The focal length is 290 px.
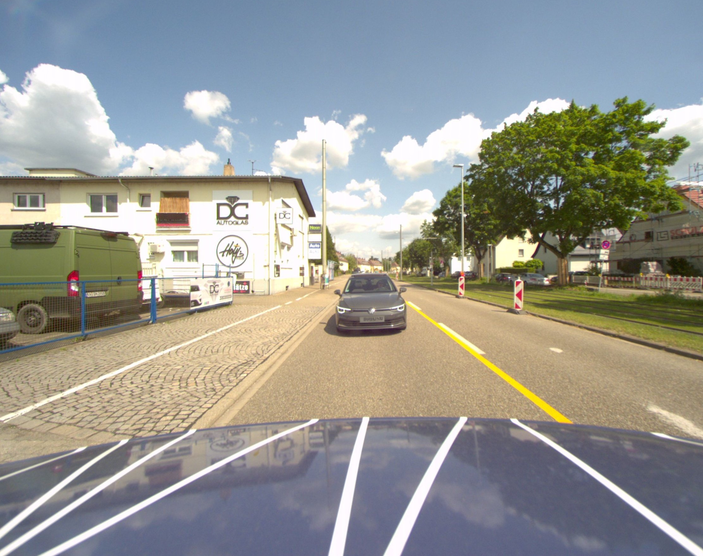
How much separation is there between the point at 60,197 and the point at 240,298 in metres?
13.1

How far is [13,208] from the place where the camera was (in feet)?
62.6

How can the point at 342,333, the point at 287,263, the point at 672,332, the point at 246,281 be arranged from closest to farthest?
the point at 342,333
the point at 672,332
the point at 246,281
the point at 287,263

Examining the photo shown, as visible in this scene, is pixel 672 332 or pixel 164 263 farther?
pixel 164 263

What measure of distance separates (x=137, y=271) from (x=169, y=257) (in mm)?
11106

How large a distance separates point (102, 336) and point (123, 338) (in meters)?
0.56

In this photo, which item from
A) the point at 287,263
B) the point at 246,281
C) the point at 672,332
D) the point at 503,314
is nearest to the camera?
the point at 672,332

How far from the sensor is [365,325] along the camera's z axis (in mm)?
6703

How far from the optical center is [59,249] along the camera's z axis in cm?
700

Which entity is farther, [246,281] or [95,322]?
[246,281]

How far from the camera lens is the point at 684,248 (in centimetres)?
2490

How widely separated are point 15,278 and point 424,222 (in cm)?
5429

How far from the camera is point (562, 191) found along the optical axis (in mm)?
21265

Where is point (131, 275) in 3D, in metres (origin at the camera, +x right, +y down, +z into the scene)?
(-6.26, -0.07, 8.62)

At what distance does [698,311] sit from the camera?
10.7m

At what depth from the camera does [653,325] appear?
8331mm

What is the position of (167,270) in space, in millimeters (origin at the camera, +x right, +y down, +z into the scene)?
(-11374, -467, 18607)

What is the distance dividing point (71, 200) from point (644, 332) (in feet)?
92.8

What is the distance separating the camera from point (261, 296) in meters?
18.2

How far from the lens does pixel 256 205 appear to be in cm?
1815

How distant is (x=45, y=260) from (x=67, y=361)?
3002 mm

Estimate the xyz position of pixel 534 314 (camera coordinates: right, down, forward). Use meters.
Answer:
(6.61, 1.32, 10.04)
